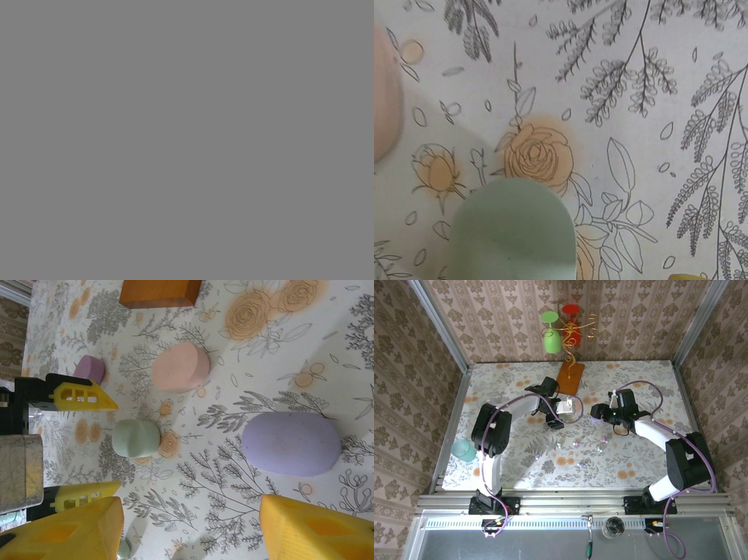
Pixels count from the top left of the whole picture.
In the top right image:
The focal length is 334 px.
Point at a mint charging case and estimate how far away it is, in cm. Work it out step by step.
Position in the image: (511, 271)
Edge pixels: (446, 269), (575, 275)
Span in the image = √((575 − 446)² + (275 − 269)²) = 129 px
Real span ≈ 4.0 cm
Distance from the camera = focal length × real span / span in the image = 334 × 4.0 / 129 = 10.4 cm
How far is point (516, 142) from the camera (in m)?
0.126
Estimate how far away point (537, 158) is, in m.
0.125
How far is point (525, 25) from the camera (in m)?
0.126
